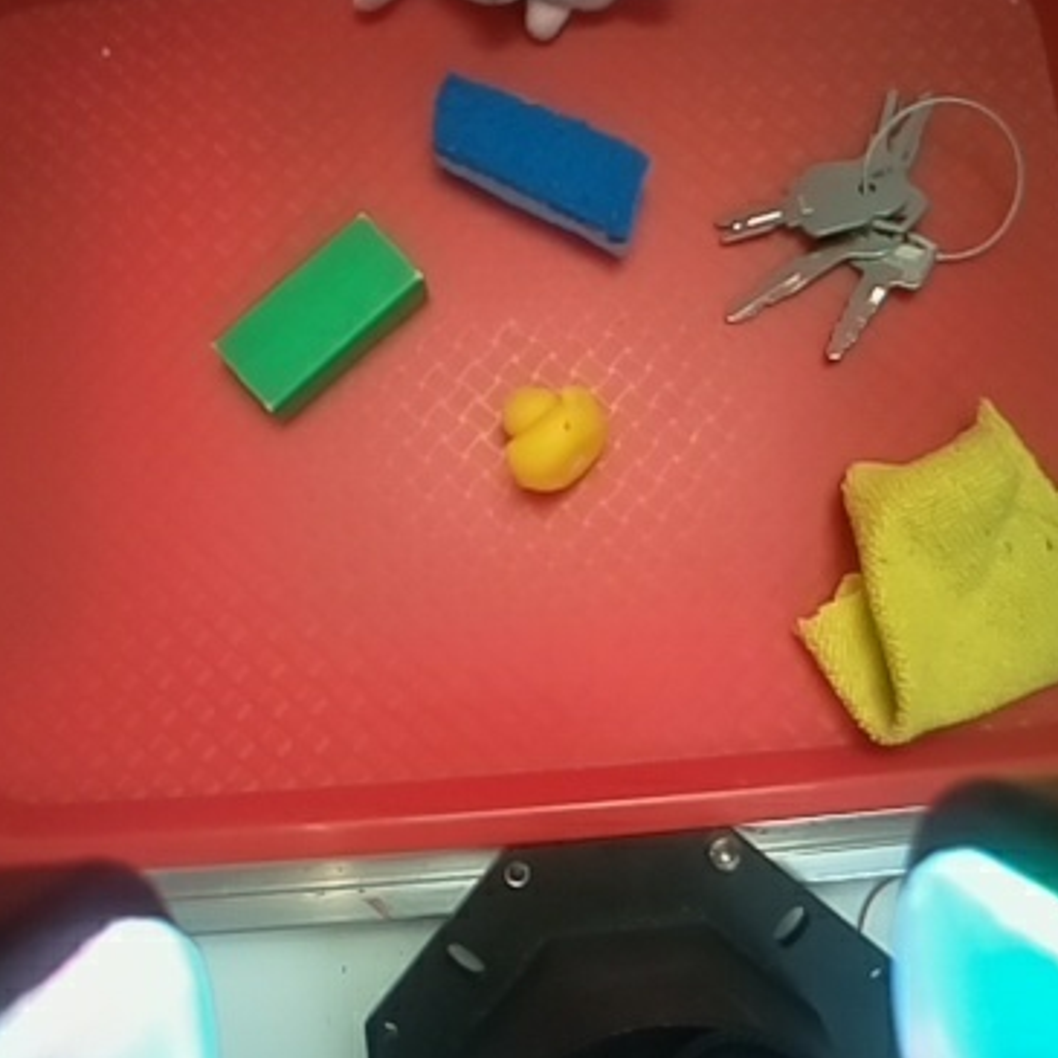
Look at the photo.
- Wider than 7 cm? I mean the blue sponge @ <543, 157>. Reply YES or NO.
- NO
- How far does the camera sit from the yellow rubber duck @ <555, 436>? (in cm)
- 26.4 cm
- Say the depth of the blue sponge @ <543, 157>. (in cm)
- 28.1 cm
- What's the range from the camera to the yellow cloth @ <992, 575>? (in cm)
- 27.1 cm
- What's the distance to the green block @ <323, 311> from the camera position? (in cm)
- 28.0 cm
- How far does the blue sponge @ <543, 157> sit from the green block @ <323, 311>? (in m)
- 0.080 m
